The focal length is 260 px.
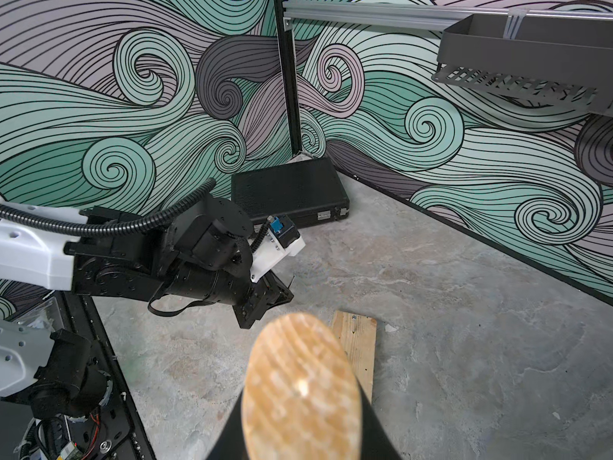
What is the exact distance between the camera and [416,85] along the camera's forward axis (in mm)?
588

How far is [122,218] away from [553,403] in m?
0.66

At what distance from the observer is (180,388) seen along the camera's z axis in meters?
0.44

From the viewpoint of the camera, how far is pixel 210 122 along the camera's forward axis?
2.289 ft

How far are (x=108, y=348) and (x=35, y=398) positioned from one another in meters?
0.17

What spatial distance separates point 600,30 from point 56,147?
905 mm

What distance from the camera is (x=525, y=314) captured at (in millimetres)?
511

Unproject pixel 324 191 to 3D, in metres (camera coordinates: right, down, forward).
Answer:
(0.049, -0.097, 0.690)

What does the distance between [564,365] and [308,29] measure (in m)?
0.89

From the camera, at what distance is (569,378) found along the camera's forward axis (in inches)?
17.17

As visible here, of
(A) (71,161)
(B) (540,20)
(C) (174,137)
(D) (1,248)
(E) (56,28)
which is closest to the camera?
(D) (1,248)

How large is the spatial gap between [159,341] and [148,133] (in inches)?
17.34

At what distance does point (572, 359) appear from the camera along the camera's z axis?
45.5 centimetres

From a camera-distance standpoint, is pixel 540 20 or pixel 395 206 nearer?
pixel 540 20

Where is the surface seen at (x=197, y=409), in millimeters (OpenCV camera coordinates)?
(-181, 277, 423)

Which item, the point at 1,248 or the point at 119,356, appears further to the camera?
the point at 119,356

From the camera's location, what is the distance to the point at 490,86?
1.259 feet

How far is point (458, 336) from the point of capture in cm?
48.7

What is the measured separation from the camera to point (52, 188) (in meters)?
0.52

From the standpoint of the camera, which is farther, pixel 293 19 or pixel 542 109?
pixel 293 19

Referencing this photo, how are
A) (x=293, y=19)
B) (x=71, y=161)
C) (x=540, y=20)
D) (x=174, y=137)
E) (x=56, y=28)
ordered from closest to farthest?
(x=540, y=20) < (x=56, y=28) < (x=71, y=161) < (x=174, y=137) < (x=293, y=19)

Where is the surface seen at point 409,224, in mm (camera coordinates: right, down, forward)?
(268, -14, 681)

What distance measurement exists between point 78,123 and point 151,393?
0.51 meters
